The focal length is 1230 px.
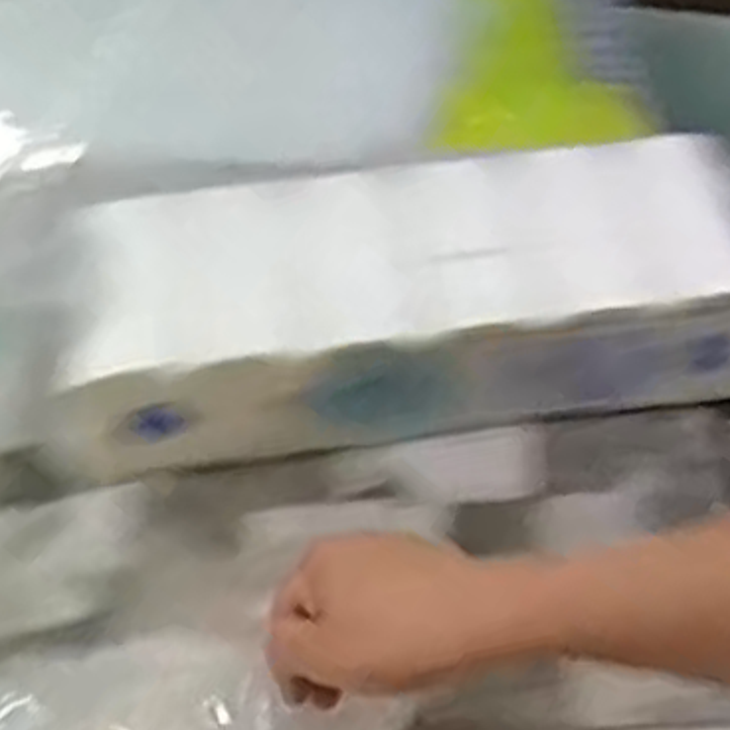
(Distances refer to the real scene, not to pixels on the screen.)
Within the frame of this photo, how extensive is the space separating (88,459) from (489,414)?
8.90 inches

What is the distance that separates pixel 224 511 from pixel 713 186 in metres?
0.351

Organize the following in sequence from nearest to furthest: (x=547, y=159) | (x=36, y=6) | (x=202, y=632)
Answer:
(x=202, y=632), (x=547, y=159), (x=36, y=6)

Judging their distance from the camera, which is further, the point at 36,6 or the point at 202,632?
the point at 36,6

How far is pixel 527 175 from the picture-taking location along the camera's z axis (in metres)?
0.721

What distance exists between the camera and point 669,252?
2.323 ft

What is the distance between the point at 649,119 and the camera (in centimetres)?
90.9

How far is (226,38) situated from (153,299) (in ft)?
1.423

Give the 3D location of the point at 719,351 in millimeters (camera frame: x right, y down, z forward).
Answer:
(196, -8, 675)

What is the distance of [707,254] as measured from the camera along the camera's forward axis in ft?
2.345

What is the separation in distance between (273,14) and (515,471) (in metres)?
0.500

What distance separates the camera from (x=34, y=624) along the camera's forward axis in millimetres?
658

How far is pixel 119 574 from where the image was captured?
0.678m

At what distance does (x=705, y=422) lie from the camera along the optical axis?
695 mm

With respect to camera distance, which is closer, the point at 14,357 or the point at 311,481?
the point at 311,481

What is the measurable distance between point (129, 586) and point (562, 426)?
25.5 cm

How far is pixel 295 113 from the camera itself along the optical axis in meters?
1.041

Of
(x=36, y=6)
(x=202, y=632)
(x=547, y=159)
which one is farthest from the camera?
(x=36, y=6)

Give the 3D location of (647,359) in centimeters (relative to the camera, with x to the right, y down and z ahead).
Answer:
(15.6, -0.3, 67.5)

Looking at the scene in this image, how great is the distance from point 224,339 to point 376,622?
0.210 metres

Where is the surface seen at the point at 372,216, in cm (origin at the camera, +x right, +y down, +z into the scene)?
(0.5, -8.5, 69.9)

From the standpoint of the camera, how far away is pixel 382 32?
1016 millimetres

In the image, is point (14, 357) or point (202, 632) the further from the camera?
point (14, 357)
